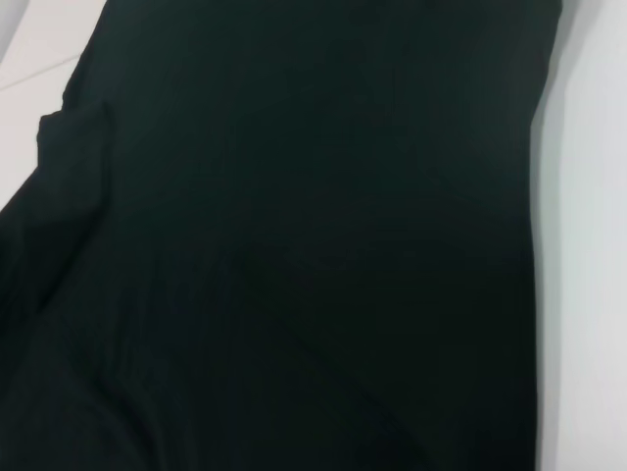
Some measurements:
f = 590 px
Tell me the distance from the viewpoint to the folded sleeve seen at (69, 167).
approximately 50.8cm
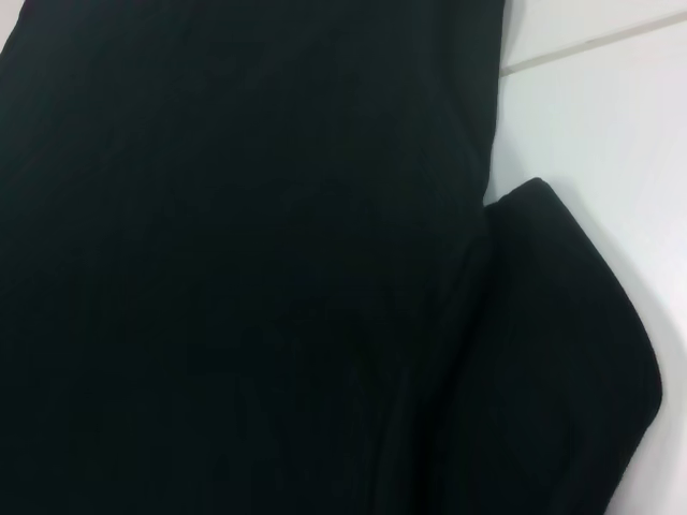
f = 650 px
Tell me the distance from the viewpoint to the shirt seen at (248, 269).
approximately 32.6cm
